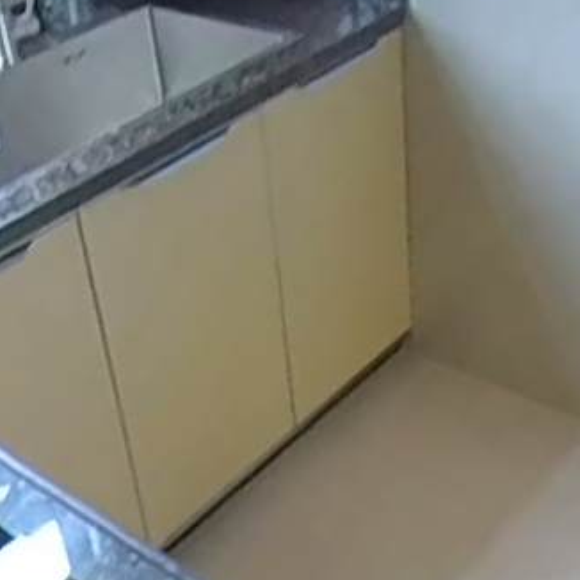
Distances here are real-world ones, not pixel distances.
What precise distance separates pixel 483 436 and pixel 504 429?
4.9 centimetres

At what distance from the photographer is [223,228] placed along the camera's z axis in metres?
1.722

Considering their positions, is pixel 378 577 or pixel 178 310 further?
pixel 378 577

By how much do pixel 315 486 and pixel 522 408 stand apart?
41.8cm

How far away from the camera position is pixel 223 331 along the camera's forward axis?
185.7 cm

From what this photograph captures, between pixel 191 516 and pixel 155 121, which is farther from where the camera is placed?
pixel 191 516

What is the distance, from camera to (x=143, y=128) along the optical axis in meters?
1.531

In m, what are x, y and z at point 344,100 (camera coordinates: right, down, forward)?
(0.081, -0.282, 1.641)

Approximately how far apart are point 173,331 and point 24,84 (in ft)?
1.556

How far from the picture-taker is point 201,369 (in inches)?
74.18

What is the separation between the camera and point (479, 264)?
1.787m

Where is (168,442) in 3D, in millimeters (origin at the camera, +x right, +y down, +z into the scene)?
(-211, 263, 1922)

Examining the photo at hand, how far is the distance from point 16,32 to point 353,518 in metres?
1.033

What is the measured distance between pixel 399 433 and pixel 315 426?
15.2 cm

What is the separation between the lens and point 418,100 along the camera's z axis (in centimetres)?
164.6

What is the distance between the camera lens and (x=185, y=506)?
1947mm

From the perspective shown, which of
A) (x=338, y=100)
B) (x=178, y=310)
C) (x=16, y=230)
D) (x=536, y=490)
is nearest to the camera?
(x=16, y=230)

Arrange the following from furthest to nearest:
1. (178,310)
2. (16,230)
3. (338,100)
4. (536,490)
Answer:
(536,490)
(178,310)
(338,100)
(16,230)

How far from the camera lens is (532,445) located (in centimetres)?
205.5

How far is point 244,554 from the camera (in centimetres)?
205.1

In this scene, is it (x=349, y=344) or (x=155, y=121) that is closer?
(x=155, y=121)

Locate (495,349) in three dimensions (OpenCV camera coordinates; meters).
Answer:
(0.372, 0.107, 2.012)

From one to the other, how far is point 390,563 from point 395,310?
46.0 cm
